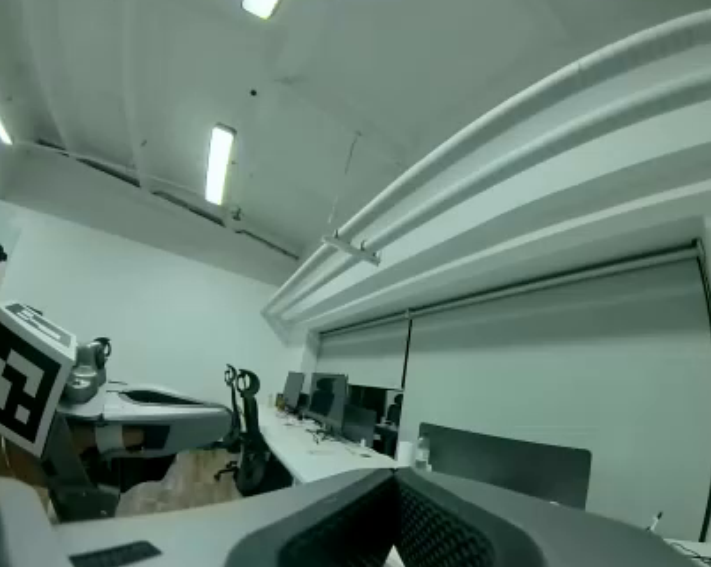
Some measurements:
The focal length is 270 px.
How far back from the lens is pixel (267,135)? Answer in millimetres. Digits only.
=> 2681
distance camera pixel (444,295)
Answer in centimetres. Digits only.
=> 167.5
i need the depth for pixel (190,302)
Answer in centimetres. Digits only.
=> 363.1
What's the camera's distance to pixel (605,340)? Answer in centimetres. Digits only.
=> 80.1
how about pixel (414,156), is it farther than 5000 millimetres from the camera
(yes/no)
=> no
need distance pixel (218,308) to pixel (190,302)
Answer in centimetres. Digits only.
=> 40.6
